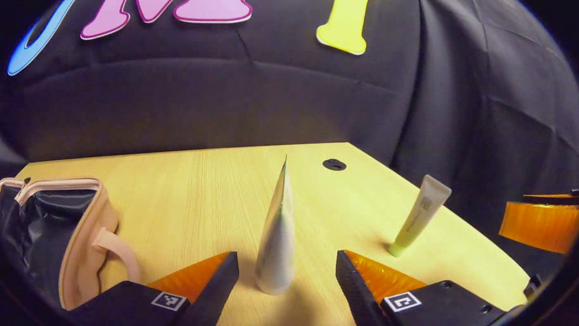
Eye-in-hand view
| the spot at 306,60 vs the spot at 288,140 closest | spot at 306,60 |
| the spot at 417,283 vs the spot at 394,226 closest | spot at 417,283 |
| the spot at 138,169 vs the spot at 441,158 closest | spot at 138,169 |
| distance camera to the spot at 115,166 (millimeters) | 338 |
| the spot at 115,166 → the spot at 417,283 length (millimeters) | 538 |
